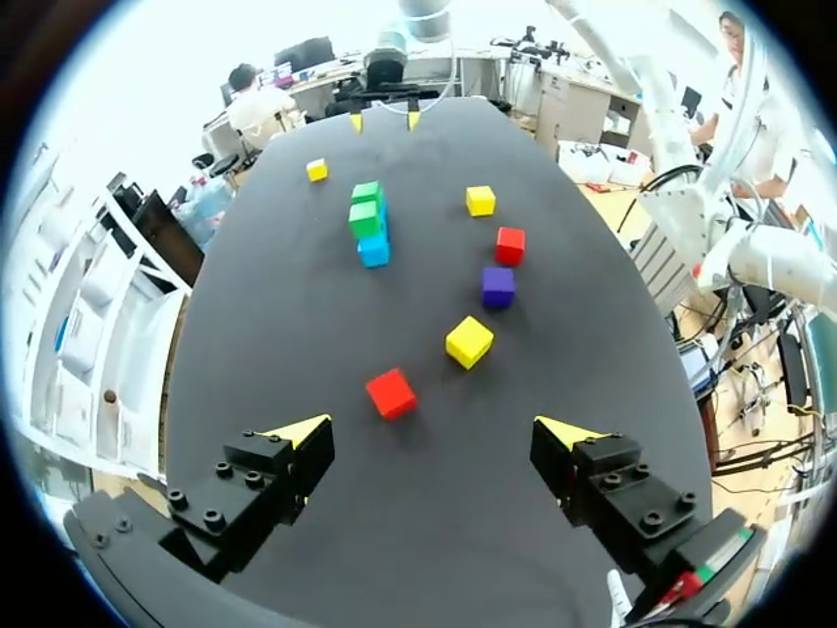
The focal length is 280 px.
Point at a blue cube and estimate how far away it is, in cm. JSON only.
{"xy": [498, 280], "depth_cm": 26.5}
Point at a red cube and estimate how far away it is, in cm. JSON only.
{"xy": [394, 398], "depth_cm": 21.6}
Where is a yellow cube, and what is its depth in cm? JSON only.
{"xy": [468, 340], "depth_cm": 23.7}
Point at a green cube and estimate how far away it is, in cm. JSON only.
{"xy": [364, 219], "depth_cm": 28.0}
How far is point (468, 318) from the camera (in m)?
0.248
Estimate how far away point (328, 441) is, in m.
0.096
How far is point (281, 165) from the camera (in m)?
0.502
